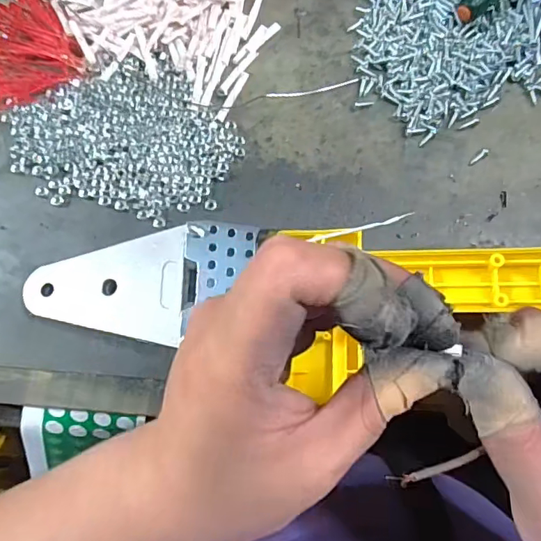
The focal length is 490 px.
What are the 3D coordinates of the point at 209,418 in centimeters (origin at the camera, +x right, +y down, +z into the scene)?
(-1.7, 4.1, 14.4)

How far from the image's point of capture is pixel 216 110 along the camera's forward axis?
315 mm

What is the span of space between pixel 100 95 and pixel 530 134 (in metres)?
0.282

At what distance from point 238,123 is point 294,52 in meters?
0.066

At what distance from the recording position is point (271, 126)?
0.315 meters

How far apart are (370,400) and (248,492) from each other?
0.047 meters

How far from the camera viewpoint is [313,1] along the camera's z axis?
1.092 ft

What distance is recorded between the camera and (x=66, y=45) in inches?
12.72

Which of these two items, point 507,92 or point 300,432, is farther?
point 507,92

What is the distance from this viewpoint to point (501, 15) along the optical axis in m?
0.312

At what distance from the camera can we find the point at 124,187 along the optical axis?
309mm

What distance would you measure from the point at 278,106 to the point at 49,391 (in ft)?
0.722

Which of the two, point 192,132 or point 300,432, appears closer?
point 300,432

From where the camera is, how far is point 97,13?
32.1 centimetres

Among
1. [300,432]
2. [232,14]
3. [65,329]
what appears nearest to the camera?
[300,432]

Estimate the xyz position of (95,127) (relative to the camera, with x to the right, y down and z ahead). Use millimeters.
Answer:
(-111, -92, 315)

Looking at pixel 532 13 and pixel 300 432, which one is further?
pixel 532 13

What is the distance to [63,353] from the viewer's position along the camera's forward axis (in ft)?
0.957

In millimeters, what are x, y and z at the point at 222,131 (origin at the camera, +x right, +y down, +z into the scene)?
(-31, -90, 313)

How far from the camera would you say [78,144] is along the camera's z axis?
315mm

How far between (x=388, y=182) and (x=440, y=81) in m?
0.080

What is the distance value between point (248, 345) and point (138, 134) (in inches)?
8.71

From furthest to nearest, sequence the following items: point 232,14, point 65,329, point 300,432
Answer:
point 232,14 → point 65,329 → point 300,432
